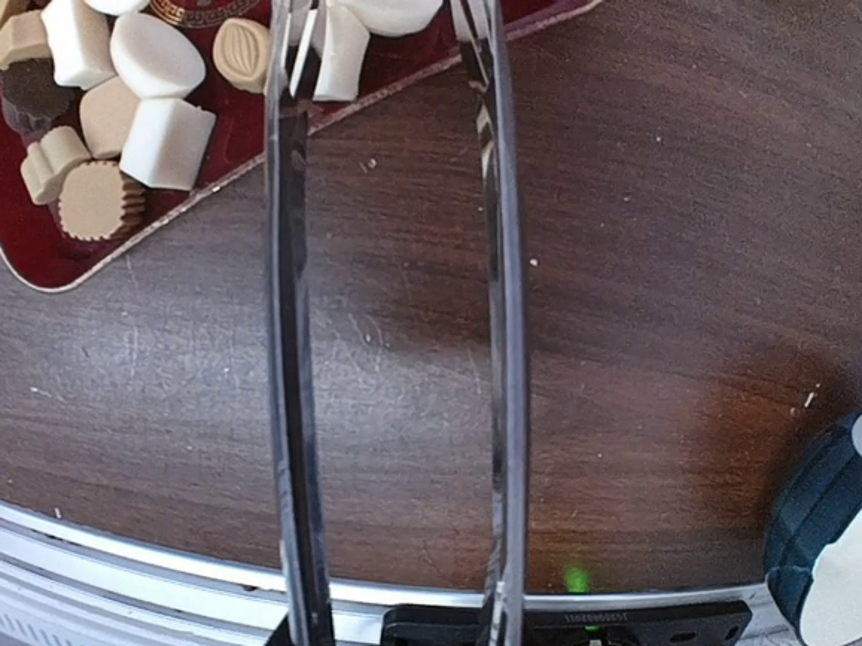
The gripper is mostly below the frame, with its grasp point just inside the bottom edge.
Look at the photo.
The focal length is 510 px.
Prompt: How much should the claw move across and up or down to aim at the red tray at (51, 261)? Round it. Use a full sentence.
Response: In the wrist camera view, aligning the jaws with the red tray takes a move of 0.13 meters left and 0.06 meters up.

Prompt: If I wanted my jaws lined up with the chocolate at (34, 103), how far would I slide sideways? Round it. Use a full sentence.
Response: The left/right displacement of the chocolate at (34, 103) relative to the tool tip is 0.13 meters left.

